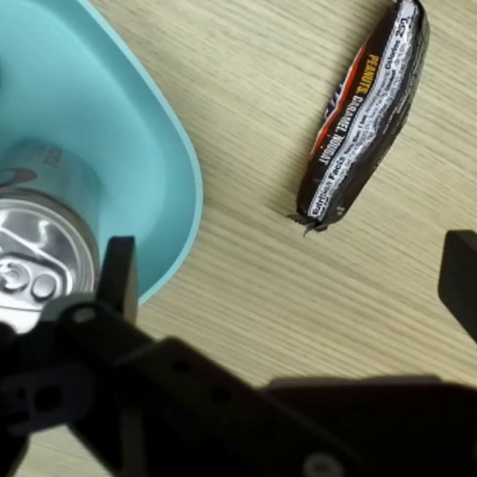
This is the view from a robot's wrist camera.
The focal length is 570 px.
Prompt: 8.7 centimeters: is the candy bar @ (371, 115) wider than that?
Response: No.

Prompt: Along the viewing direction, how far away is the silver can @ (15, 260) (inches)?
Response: That's 7 inches.

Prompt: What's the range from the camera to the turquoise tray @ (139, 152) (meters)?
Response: Roughly 0.29 meters from the viewpoint.

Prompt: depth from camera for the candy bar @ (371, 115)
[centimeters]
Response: 27 centimeters.

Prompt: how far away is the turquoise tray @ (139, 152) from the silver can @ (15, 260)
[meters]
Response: Looks like 0.12 meters.

